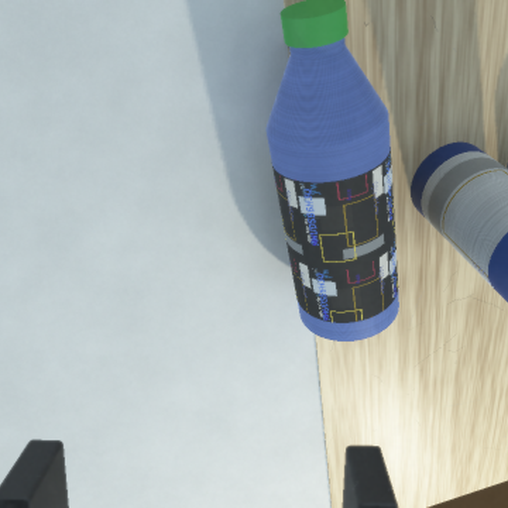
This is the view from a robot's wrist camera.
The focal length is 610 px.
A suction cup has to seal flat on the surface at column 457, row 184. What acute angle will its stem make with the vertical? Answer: 90 degrees
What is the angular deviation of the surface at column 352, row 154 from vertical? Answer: 88 degrees
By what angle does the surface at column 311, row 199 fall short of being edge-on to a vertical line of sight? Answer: 50 degrees
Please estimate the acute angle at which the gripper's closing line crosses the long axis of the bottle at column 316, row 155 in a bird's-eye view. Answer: 79 degrees
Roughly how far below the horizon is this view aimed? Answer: 54 degrees
